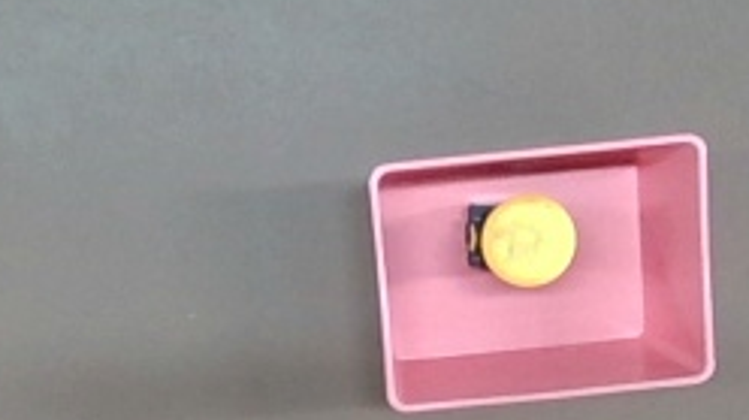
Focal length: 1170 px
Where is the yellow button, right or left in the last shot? Right.
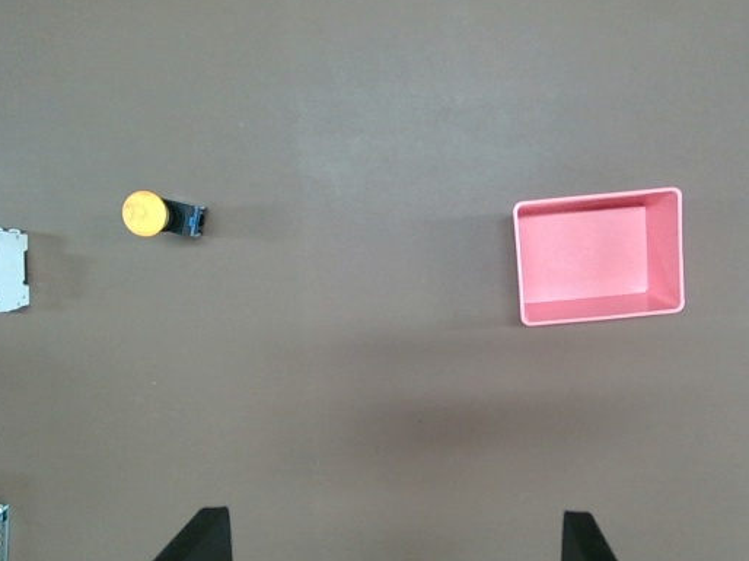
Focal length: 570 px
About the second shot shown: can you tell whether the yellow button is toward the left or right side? Left.
